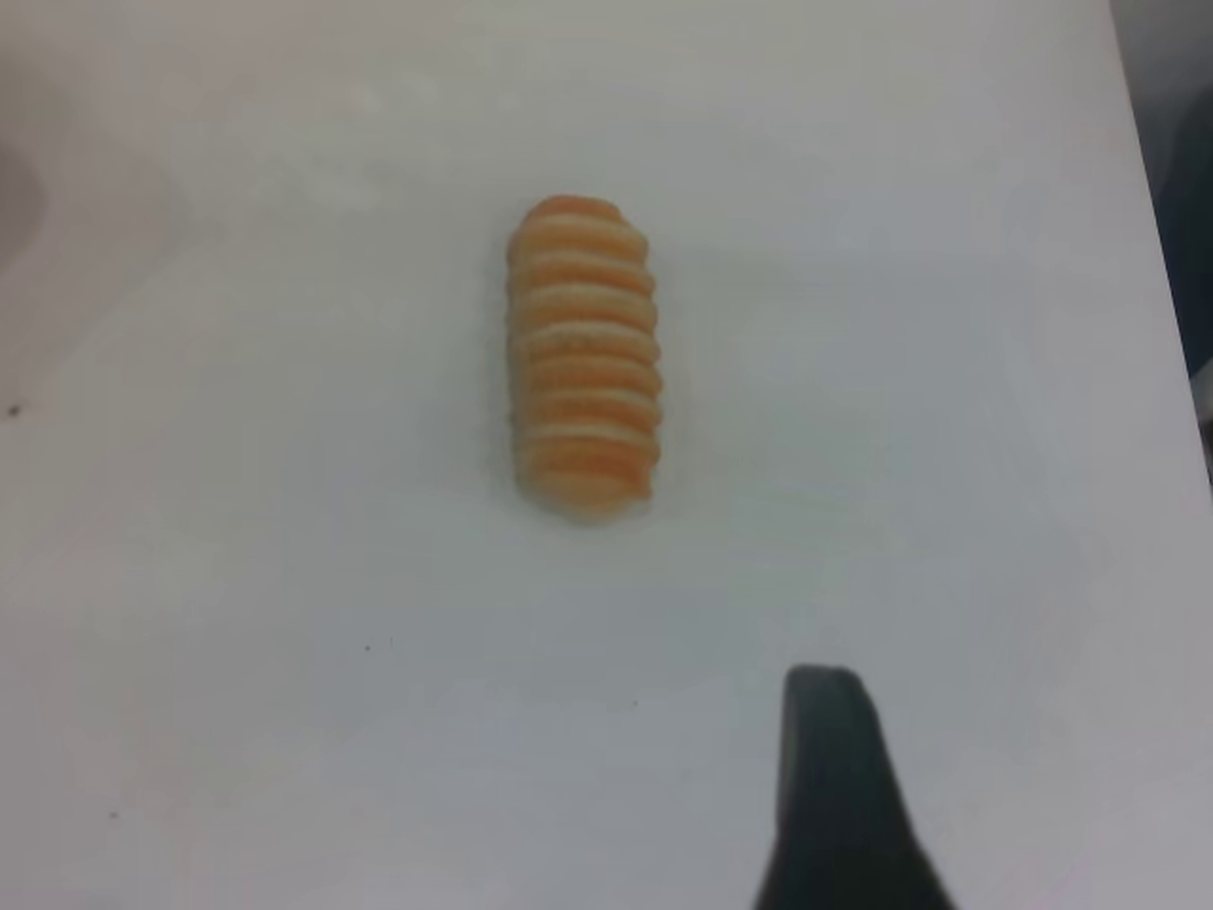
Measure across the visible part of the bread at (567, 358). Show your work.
Physical span ≈ 6.2 cm
Opposite edges: (508, 362), (658, 352)
Span in pixels = sqrt((658 - 508)^2 + (362 - 352)^2) = 150 px
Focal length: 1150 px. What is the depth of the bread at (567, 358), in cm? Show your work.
Distance = focal length * physical span / span in pixels = 1150 * 6.2 / 150 = 47.5 cm
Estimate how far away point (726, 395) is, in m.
0.51
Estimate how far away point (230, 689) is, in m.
0.43
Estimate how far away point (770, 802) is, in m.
0.44
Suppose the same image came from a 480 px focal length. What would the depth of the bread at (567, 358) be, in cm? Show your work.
Distance = focal length * physical span / span in pixels = 480 * 6.2 / 150 = 19.8 cm
